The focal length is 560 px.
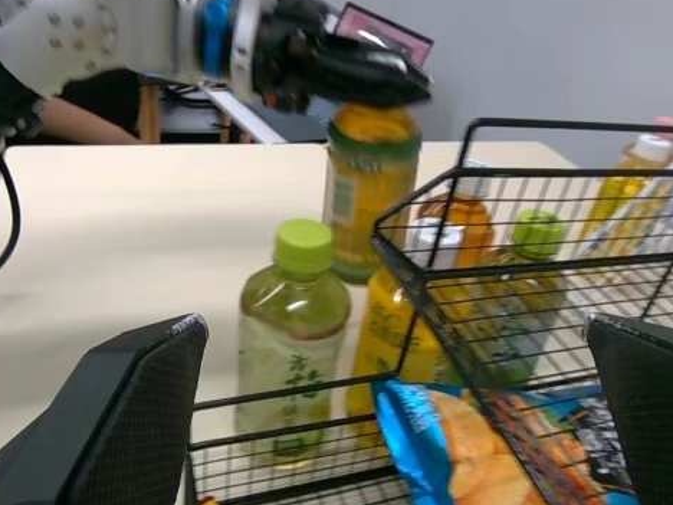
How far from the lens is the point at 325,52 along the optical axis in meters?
0.338

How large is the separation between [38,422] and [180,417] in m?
0.026

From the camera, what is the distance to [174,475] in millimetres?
83

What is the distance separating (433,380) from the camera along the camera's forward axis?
0.347m

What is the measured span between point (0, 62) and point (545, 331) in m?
0.365

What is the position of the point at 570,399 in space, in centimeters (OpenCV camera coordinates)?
(14.7, 9.3, 34.4)

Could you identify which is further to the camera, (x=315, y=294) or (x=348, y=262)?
(x=348, y=262)

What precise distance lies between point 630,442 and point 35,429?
84mm

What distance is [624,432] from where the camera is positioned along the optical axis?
8.8 centimetres

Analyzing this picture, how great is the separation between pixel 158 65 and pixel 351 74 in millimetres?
115

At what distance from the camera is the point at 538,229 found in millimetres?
351

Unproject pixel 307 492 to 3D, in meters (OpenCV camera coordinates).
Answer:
(-0.019, 0.156, 0.358)

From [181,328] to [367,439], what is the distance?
11.94 inches

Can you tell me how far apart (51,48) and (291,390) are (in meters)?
0.227

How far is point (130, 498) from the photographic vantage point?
0.068 meters

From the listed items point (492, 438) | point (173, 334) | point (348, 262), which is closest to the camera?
point (173, 334)

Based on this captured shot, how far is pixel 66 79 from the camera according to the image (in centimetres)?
33.1

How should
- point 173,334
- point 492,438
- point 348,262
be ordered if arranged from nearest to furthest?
point 173,334 → point 492,438 → point 348,262

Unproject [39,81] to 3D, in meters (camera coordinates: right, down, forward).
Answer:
(-0.165, -0.095, 0.320)

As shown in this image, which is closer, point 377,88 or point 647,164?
point 377,88

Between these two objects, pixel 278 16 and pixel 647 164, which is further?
pixel 647 164

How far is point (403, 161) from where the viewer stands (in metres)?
0.379

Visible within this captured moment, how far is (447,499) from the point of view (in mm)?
257
